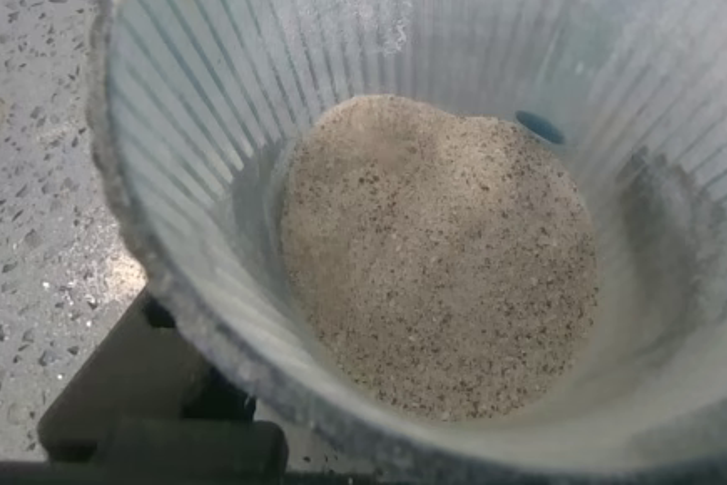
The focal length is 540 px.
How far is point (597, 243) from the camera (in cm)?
14.9
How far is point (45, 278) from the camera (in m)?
0.146
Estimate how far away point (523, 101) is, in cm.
15.6
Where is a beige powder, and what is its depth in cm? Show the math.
Location: (438, 239)
Endpoints: (404, 408), (469, 117)
Size in pixels = sqrt((469 - 404)**2 + (408 - 117)**2) = 298 px
Real size ~ 8.2 cm
Distance = focal length * real size / size in pixels = 540 * 8.2 / 298 = 14.9 cm
